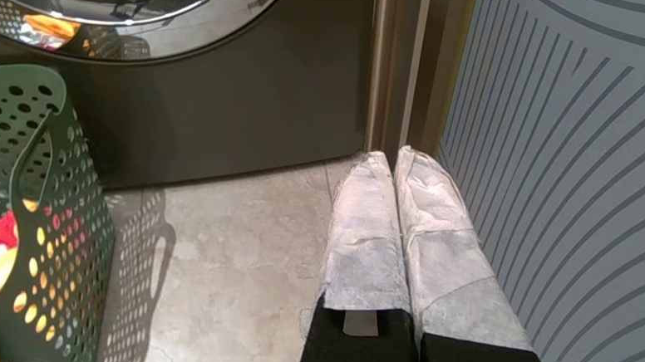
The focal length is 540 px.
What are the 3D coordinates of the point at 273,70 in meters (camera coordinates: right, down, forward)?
(-0.072, -0.169, 0.817)

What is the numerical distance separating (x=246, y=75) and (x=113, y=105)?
20.5 centimetres

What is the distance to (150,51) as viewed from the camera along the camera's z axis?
0.74m

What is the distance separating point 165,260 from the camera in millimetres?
900

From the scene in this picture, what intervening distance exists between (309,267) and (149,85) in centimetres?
37.5

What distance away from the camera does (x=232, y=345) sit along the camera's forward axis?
80.7 centimetres

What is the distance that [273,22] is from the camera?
75.1cm

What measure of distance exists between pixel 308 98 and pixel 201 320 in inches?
15.23

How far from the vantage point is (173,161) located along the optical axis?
3.065 ft

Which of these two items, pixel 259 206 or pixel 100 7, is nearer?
pixel 100 7

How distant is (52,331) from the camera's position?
24.68 inches

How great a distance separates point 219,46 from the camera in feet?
2.51

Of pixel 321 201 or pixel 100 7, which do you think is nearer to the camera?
pixel 100 7

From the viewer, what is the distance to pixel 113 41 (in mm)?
725

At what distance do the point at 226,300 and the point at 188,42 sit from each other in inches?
15.54

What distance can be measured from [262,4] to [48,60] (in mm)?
301

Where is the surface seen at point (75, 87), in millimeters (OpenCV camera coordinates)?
(-353, -135, 787)

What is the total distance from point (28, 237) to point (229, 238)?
15.14 inches

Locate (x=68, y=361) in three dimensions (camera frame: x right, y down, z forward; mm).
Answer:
(-309, 221, 668)

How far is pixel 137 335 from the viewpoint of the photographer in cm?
81.7
